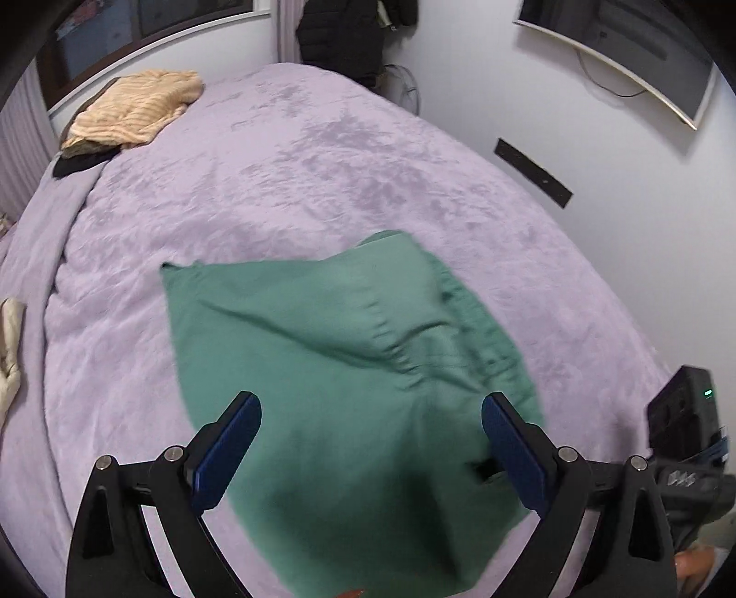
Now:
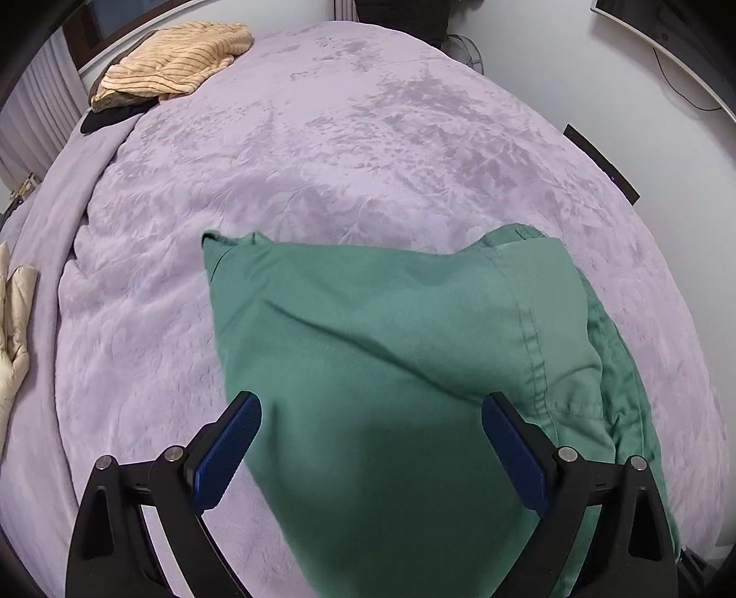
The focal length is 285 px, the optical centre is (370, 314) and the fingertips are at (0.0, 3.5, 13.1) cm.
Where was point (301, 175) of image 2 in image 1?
[232, 216]
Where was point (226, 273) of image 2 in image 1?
[176, 289]
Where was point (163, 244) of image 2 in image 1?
[132, 276]
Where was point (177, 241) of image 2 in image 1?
[143, 272]
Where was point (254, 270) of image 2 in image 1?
[192, 285]
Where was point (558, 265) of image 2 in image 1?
[403, 252]
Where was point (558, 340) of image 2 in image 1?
[400, 305]
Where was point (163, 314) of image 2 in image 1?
[134, 327]
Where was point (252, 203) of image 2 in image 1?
[197, 240]
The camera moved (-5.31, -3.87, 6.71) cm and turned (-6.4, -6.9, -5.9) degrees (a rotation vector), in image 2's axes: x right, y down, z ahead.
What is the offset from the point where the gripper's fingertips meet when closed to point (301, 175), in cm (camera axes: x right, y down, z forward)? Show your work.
Match in image 1: (232, 216)
Lens distortion: too large to triangulate
Depth by eye: about 24.0 cm
Right of the camera: about -6.5 cm
Down from the camera: about -13.0 cm
Offset = (right, down, depth) - fingertips = (-6.5, -13.0, 24.0) - (0.0, 3.5, 13.1) = (-6.5, -16.5, 10.9) cm
Would the fingertips close on that exact spot? no
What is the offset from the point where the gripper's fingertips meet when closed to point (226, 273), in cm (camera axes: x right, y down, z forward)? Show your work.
Match in image 1: (176, 289)
Lens distortion: too large to triangulate
Depth by eye: about 16.6 cm
Right of the camera: about -9.3 cm
Down from the camera: about -2.7 cm
Offset = (right, down, depth) - fingertips = (-9.3, -2.7, 16.6) - (0.0, 3.5, 13.1) = (-9.3, -6.2, 3.5) cm
Would the fingertips close on that exact spot? no
